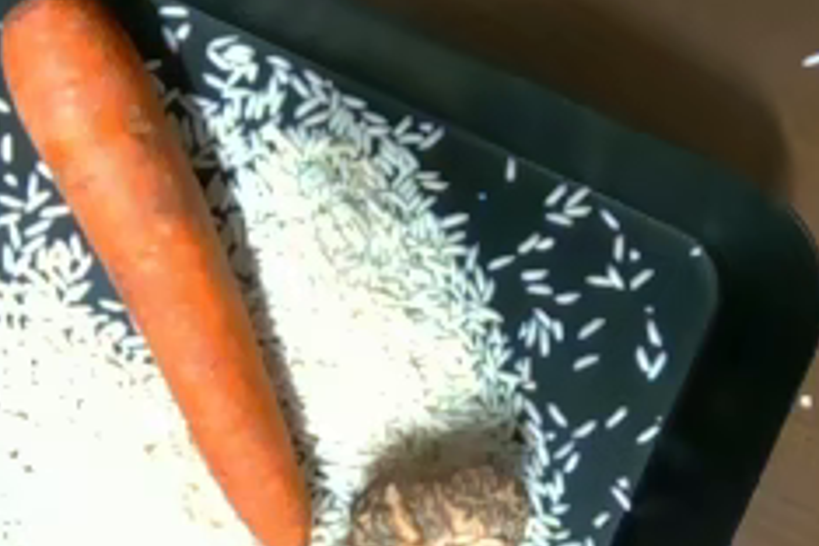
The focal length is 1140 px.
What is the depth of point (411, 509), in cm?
25.3
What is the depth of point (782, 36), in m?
0.284
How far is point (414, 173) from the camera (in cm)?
27.2
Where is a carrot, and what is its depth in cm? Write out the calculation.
Position in the image: (85, 96)
Endpoints: (124, 297), (220, 246)
Span in pixels = sqrt((220 - 124)^2 + (297 - 246)^2) = 109 px
Actual span ≈ 2.3 cm
Distance from the camera = focal length * actual span / span in pixels = 1140 * 2.3 / 109 = 24.1 cm
